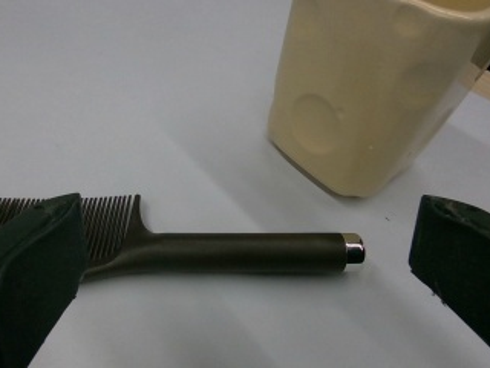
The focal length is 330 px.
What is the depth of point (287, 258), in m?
0.15
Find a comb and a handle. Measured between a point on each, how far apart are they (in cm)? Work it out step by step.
Comb: pixel (127, 249), depth ≈ 15.7 cm
Handle: pixel (209, 253), depth ≈ 15.4 cm
Offset across the image ≈ 3.8 cm
Depth offset = 15.7 - 15.4 = 0.3 cm
Straight-line distance = sqrt(offset across the image^2 + depth offset^2) = sqrt(3.8^2 + 0.3^2) = 3.8 cm
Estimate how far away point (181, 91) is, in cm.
25.6
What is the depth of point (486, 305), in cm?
6.8
